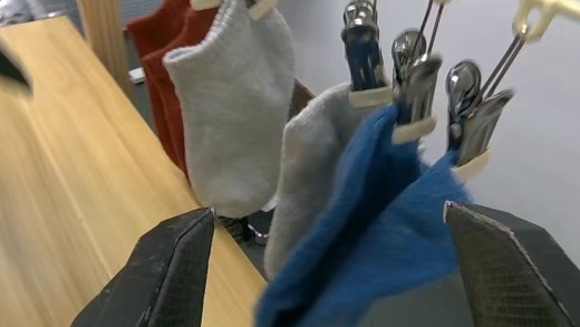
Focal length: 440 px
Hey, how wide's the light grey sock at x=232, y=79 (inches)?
3.4 inches
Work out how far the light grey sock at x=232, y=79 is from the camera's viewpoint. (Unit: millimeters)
307 millimeters
